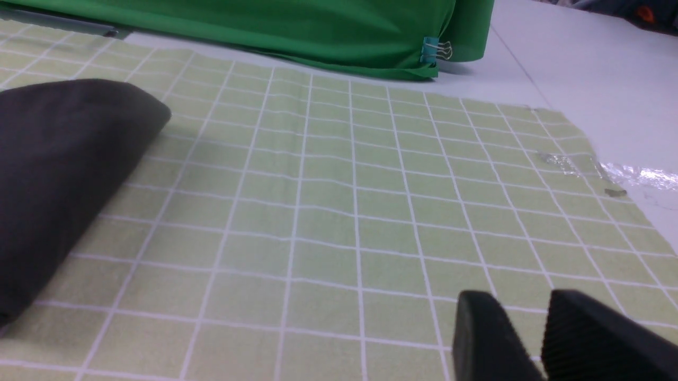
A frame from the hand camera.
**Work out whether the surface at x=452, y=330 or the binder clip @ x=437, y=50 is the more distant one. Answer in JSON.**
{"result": "binder clip @ x=437, y=50"}

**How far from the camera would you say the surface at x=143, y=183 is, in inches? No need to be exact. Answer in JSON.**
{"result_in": 15}

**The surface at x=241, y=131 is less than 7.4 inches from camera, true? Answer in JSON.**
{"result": false}

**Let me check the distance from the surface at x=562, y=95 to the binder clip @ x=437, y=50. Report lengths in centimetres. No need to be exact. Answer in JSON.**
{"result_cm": 21}

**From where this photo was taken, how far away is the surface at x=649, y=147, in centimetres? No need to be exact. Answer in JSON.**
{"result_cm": 61}

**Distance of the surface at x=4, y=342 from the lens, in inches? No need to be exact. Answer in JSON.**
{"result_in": 10}

